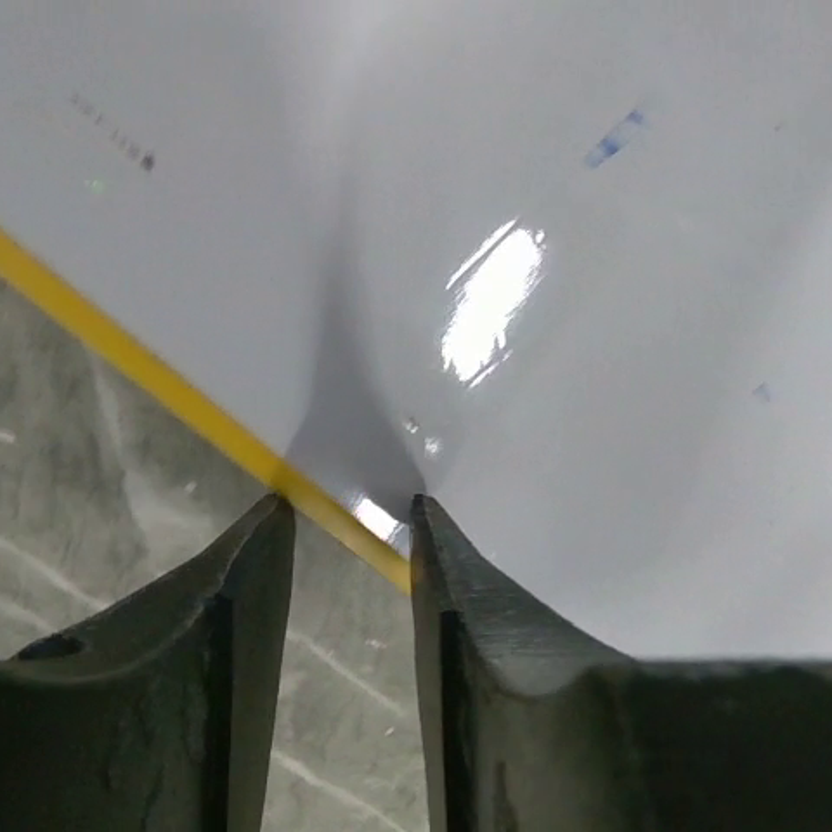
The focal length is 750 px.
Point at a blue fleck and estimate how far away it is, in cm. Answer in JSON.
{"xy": [633, 122], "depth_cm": 12.4}
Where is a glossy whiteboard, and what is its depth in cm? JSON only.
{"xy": [638, 269], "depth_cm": 13.6}
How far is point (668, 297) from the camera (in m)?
0.139
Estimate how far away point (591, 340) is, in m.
0.141
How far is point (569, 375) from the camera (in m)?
0.144
